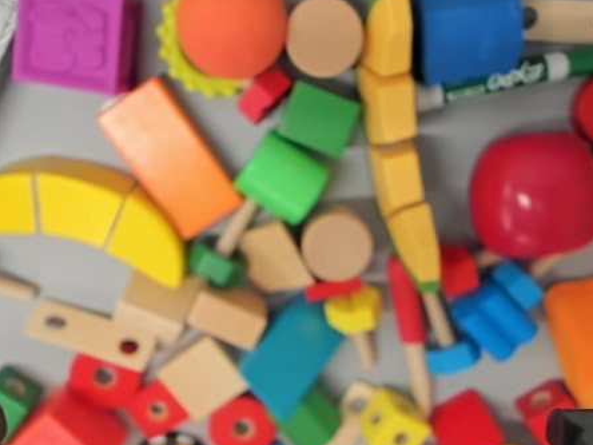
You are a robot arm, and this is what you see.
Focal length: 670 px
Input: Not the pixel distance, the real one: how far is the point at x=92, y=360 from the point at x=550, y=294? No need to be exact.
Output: 308 millimeters
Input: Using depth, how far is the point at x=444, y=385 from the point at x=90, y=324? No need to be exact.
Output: 246 millimeters
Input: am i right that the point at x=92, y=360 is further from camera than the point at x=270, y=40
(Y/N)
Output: Y
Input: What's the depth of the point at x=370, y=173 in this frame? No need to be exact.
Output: 424 millimeters
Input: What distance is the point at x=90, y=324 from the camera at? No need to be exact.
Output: 449 millimeters
